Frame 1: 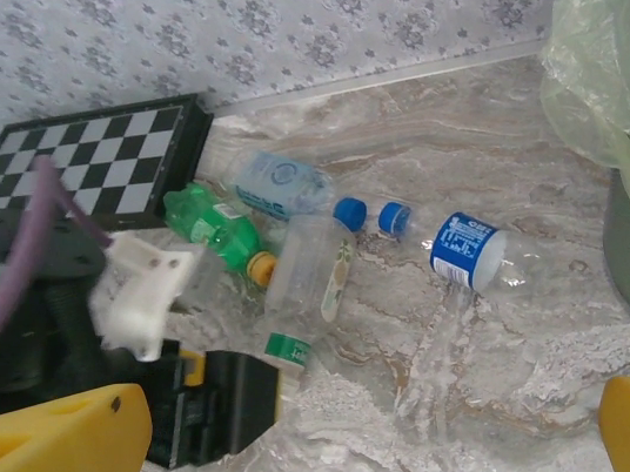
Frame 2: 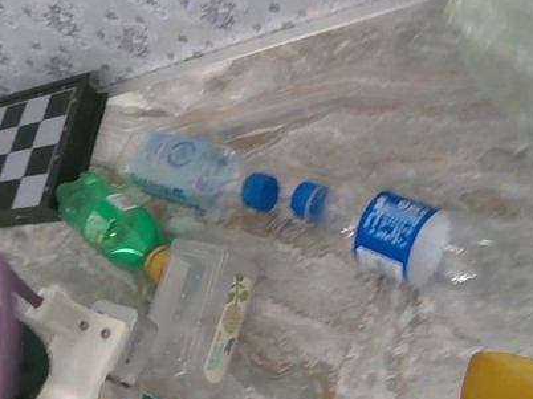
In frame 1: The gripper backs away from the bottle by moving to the left.
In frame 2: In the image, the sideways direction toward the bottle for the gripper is left.
